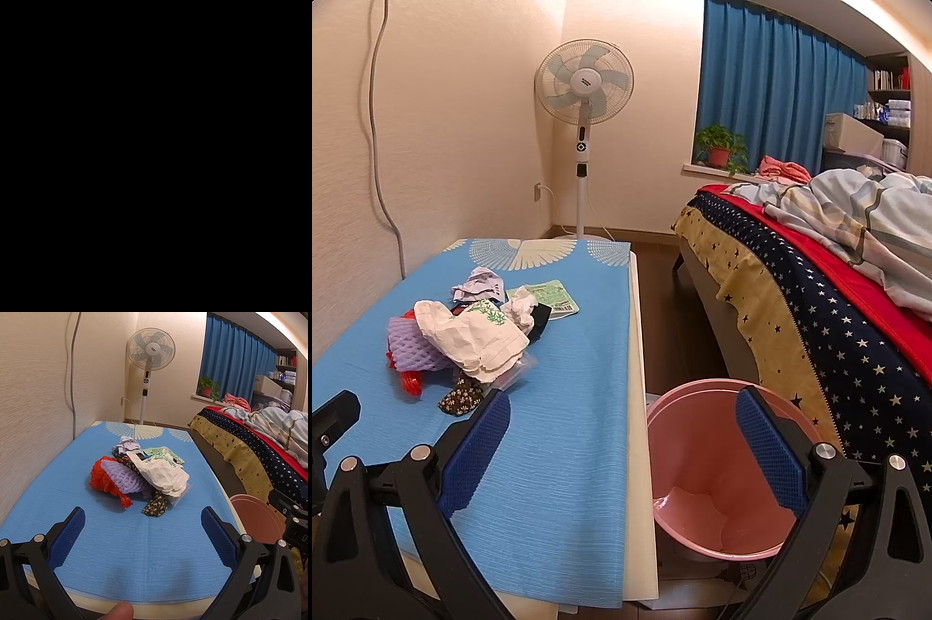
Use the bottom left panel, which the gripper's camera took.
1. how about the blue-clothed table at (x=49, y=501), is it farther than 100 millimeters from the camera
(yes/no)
yes
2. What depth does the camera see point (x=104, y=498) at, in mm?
276
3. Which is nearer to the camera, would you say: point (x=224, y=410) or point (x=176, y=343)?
point (x=224, y=410)
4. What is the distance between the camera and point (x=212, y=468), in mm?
876
